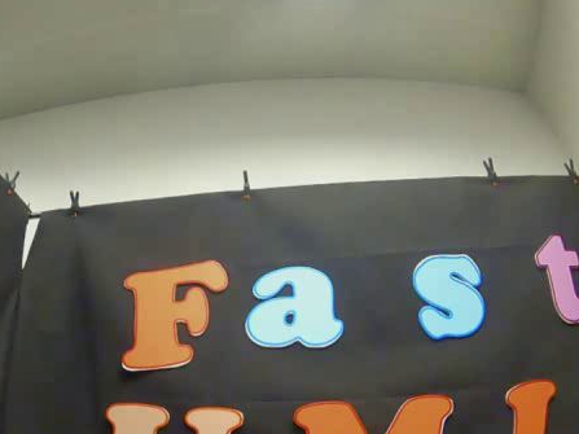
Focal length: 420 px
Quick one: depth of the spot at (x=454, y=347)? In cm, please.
78.7 centimeters
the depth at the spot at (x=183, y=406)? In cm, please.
72.2 centimeters
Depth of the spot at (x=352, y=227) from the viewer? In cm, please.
93.7 centimeters
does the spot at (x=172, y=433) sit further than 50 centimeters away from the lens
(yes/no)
yes
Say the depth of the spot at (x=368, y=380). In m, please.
0.753 meters
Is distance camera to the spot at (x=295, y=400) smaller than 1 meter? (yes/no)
yes
